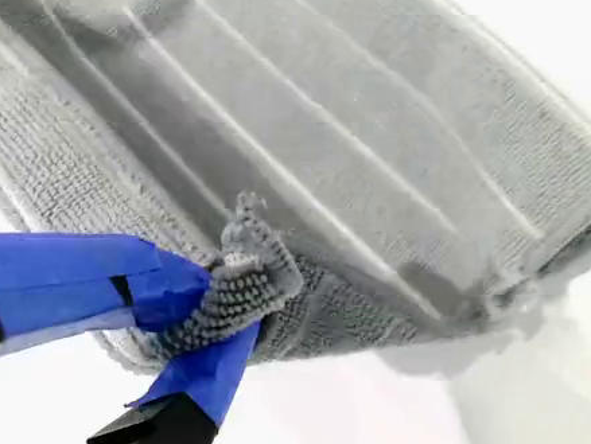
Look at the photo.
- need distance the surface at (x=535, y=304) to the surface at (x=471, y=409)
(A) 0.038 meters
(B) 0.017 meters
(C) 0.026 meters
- A
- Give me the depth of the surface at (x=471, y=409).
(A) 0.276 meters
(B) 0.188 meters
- B
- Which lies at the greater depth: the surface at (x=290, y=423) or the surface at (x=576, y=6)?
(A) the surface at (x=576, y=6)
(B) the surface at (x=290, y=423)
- B
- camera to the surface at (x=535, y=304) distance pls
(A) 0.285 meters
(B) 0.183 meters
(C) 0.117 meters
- B
